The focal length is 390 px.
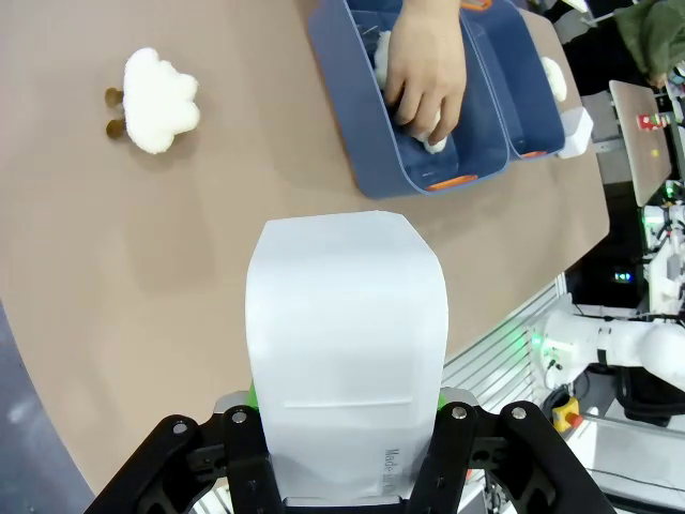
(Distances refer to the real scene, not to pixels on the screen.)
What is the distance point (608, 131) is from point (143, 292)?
4055 millimetres

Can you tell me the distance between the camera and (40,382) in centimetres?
27.7

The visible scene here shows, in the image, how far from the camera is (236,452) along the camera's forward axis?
0.091 metres

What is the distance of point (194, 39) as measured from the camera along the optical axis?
35.3 centimetres

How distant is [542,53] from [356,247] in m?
0.929

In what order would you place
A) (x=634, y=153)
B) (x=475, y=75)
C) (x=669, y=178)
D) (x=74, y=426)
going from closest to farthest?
(x=74, y=426) → (x=475, y=75) → (x=634, y=153) → (x=669, y=178)

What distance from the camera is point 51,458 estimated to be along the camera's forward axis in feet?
2.627

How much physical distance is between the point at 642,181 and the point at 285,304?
2039 millimetres

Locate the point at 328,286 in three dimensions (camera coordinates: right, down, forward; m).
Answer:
(-0.003, 0.005, 0.084)

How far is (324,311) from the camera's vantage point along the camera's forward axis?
0.084 metres

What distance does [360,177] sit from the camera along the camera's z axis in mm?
441

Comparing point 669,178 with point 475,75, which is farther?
point 669,178

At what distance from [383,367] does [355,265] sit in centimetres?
2.5

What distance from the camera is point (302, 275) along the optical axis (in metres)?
0.086

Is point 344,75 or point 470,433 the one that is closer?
point 470,433

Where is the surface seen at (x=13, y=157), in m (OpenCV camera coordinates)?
(-0.312, -0.100, 0.263)

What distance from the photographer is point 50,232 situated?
28.8cm

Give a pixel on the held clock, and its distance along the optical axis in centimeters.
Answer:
[345, 343], 8.6 centimeters
